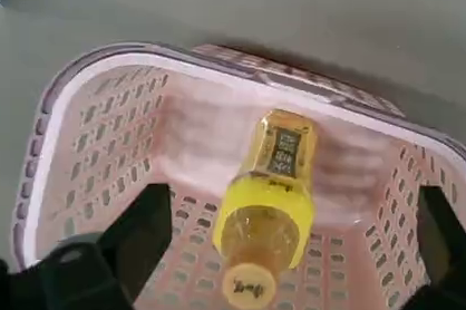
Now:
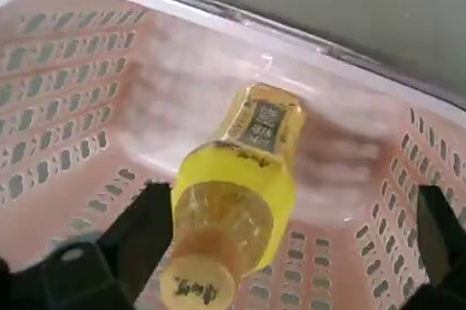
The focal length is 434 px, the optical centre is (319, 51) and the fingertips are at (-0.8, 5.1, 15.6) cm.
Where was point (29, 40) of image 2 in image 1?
[98, 99]
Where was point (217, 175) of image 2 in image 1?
[255, 200]
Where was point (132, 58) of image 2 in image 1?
[167, 94]
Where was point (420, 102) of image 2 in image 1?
[406, 138]
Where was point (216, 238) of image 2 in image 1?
[258, 249]
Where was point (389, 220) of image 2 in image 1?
[392, 221]
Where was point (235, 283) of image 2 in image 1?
[275, 282]
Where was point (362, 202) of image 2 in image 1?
[369, 206]
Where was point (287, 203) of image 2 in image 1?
[308, 216]
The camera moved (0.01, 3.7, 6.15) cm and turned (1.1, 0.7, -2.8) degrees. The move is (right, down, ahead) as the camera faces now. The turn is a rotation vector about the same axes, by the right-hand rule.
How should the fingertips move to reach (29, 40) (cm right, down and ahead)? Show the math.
Match in image 1: (98, 99)
Lens distortion: small
Without the rotation = (98, 99) rotated by (-1.1, -0.7, 2.8) degrees = (89, 97)
Disparity in x = 89 - 29 = 60 px
Pixels from centre = 89 - 319 = -230 px
Depth = (focal length * move right - pixels from centre * move ahead) / disparity = (434 * 0.01 - (-230) * 6.15) / 60 = (4.34 - (-1414.5)) / 60 = 1418.84 / 60 = 23.6 cm
Right of the camera ~ -16.0 cm
Down from the camera ~ -0.6 cm
Offset = (right, down, depth) - fingertips = (-16.0, -0.6, 23.6) - (-0.8, 5.1, 15.6) = (-15.2, -5.7, 8.0) cm
Between the fingers? no
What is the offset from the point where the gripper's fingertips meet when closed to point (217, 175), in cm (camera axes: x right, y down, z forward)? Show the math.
Match in image 1: (255, 200)
Lens distortion: small
Without the rotation = (255, 200) rotated by (-1.1, -0.7, 2.8) degrees = (242, 206)
Disparity in y = 206 - 175 = 31 px
Pixels from centre = 206 - 51 = 155 px
Depth = (focal length * move down - pixels from centre * move ahead) / disparity = (434 * 3.7 - 155 * 6.15) / 31 = (1605.8 - 953.25) / 31 = 652.55 / 31 = 21.0 cm
Right of the camera = (x - centre x) * depth / focal length = (217 - 319) * 21.0 / 434 = -4.9 cm
Down from the camera = (y - centre y) * depth / focal length = (175 - 51) * 21.0 / 434 = 6.0 cm
Offset = (right, down, depth) - fingertips = (-4.9, 6.0, 21.0) - (-0.8, 5.1, 15.6) = (-4.1, 0.9, 5.4) cm
Between the fingers? no
